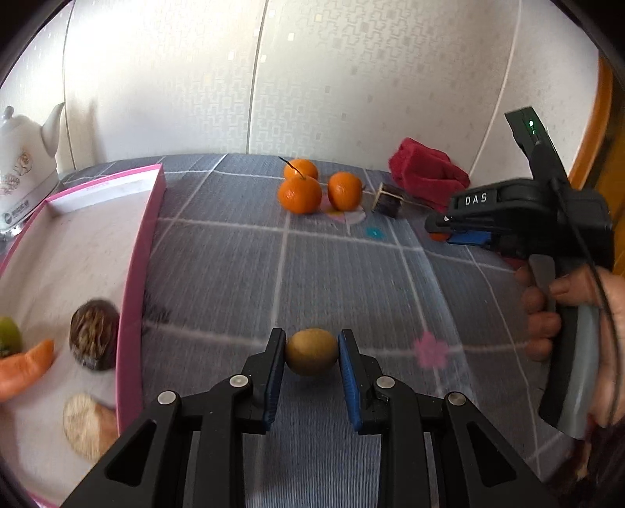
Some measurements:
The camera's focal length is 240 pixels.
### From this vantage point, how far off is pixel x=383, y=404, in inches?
approximately 3 in

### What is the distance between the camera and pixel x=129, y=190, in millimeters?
approximately 208 mm

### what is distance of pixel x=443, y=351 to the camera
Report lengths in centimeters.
approximately 14 cm

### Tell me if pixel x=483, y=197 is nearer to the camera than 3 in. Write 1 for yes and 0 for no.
0

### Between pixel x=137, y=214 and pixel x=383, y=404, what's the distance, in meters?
approximately 0.25 m

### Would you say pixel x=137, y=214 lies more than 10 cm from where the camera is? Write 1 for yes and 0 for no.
1

